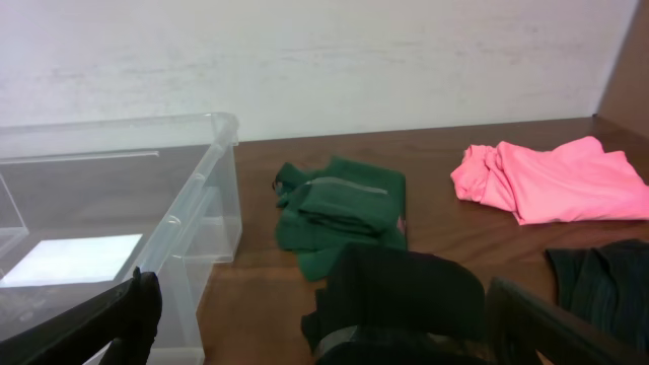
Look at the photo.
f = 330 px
Operator: From the tips of the fingers, how far forward along the approach axis is the black garment at (602, 274)? Round it.
Robot: about 6 in
Operator: how much distance between gripper fingers and the pink cloth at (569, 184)
Round it.
Robot: about 16 in
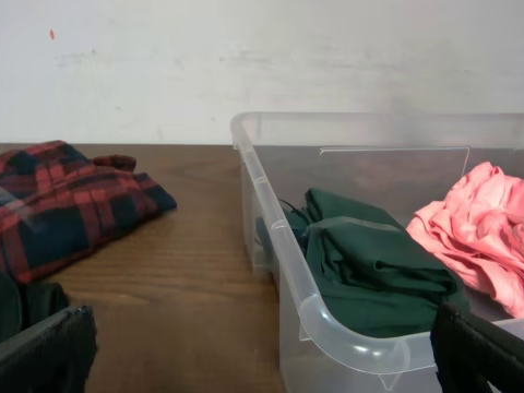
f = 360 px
Operator: From the tips of the fingers, how far forward along the approach axis is the plaid shirt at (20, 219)? Round it.
Robot: about 8 in
Operator: how much distance between gripper fingers and the pink garment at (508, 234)
Round it.
Robot: about 13 in
